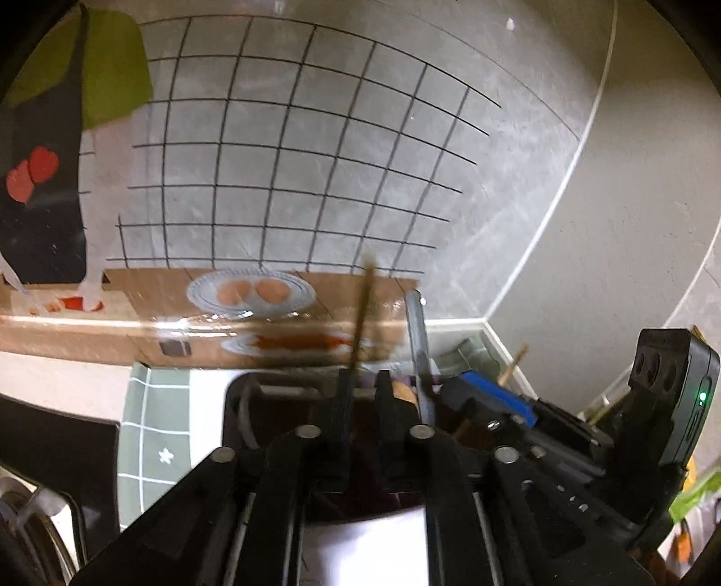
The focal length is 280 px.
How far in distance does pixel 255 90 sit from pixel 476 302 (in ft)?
1.112

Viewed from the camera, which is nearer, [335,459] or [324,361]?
[335,459]

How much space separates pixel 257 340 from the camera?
0.840ft

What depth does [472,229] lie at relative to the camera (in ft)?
0.847

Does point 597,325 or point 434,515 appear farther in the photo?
point 597,325

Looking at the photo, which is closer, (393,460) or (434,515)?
(434,515)

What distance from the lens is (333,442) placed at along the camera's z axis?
0.075 m

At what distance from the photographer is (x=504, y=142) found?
0.195m

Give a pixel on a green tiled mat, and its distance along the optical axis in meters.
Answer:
(154, 427), 0.183 meters

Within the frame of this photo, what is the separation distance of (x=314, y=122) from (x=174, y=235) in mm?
132

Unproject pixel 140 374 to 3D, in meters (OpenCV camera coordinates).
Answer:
(-0.225, 0.071, 0.208)

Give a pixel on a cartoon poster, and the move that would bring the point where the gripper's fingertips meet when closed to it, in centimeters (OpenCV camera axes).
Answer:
(288, 157), offset (-4.9, -13.4, 3.4)

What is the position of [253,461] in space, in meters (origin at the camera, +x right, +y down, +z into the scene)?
(-0.031, 0.046, 0.067)

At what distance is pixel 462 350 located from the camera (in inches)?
14.46

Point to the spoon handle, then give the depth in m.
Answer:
(418, 341), 0.189 m

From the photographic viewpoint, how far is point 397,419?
86 millimetres

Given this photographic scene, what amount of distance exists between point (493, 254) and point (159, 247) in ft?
1.103

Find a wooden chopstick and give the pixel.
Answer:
(362, 315)

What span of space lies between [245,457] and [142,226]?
7.40 inches

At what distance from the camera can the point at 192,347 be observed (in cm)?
23.3

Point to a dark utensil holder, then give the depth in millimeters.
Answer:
(252, 396), 135 millimeters

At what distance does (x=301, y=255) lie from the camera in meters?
0.222
